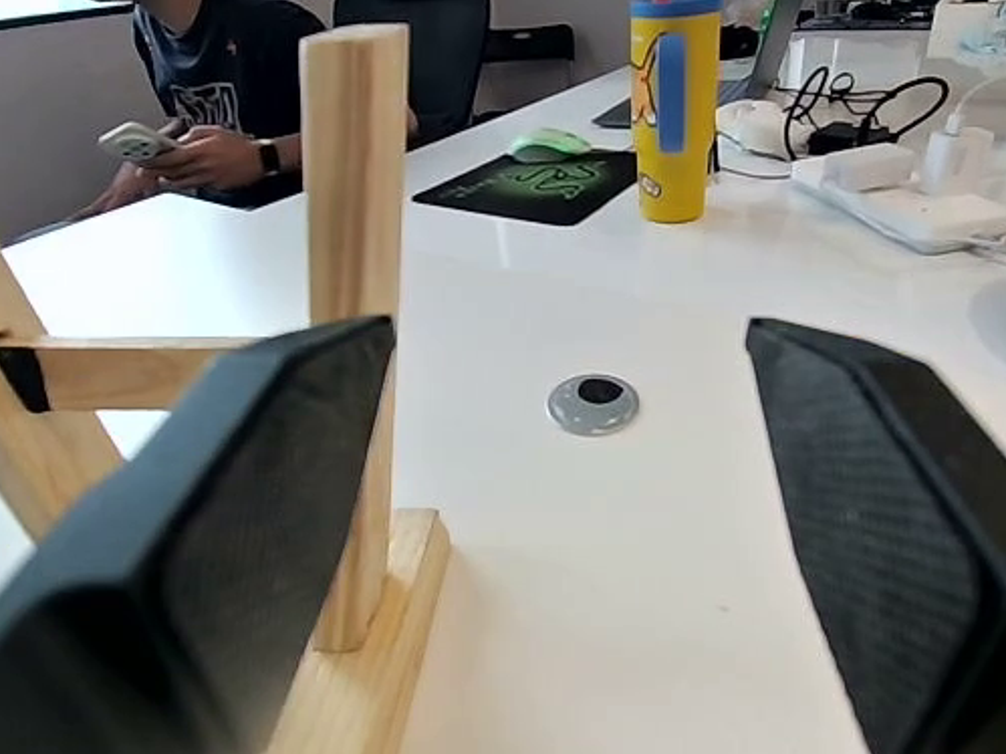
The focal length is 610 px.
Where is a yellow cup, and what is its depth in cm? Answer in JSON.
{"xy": [674, 33], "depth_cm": 54.1}
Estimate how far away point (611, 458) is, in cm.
34.2
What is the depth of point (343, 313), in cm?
14.4
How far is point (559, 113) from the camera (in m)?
1.141
